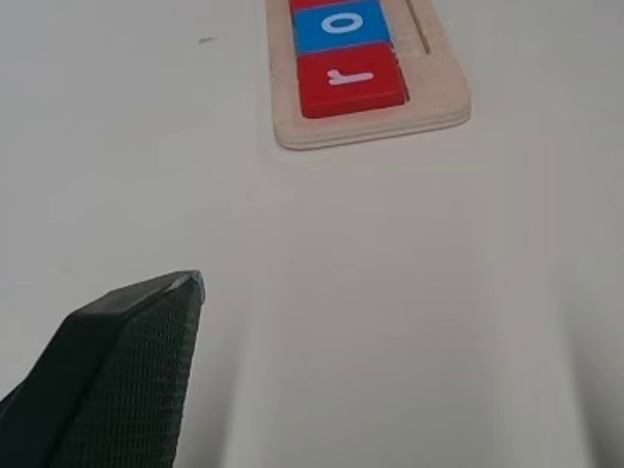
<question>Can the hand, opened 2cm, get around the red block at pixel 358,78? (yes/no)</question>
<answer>no</answer>
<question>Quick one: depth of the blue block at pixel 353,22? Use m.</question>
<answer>Roughly 0.242m from the viewpoint.</answer>
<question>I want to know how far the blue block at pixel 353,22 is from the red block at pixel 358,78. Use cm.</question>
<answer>3.5cm</answer>
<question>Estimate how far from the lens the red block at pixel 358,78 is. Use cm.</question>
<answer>Approximately 21.9cm.</answer>
